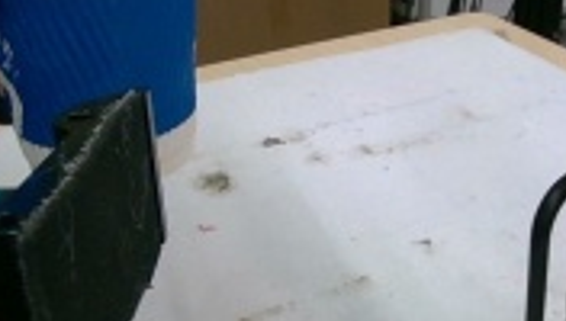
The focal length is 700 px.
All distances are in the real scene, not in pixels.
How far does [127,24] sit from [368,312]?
21.7cm

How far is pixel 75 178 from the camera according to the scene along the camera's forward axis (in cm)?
8.1

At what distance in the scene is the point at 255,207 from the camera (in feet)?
1.506

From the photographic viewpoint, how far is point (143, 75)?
21.4 cm

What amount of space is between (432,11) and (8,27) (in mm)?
2019

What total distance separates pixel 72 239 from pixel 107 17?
0.132 meters

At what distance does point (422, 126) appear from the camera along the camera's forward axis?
1.776ft

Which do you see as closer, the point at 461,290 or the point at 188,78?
the point at 188,78

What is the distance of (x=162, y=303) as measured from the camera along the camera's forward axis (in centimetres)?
38.3

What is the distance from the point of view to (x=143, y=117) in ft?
0.349

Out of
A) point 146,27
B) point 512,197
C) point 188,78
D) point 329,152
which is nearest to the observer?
point 146,27

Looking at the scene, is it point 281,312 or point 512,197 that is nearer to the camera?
point 281,312

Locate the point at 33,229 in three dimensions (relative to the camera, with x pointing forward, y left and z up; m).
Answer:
(0.071, 0.024, -0.007)

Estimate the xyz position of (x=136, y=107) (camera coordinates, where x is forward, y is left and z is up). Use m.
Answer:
(0.104, 0.021, 0.008)

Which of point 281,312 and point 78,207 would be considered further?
point 281,312

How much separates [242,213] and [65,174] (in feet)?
1.227

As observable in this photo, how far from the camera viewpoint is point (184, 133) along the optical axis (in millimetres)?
240

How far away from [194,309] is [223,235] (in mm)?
66

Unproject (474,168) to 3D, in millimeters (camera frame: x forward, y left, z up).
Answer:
(481, -134, -6)

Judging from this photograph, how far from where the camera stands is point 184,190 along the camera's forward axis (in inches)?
18.95

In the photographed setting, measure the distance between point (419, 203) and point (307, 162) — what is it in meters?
0.095

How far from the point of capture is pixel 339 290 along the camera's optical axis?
380mm

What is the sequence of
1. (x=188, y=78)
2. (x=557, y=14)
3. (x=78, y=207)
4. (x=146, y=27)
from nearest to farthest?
(x=78, y=207)
(x=146, y=27)
(x=188, y=78)
(x=557, y=14)
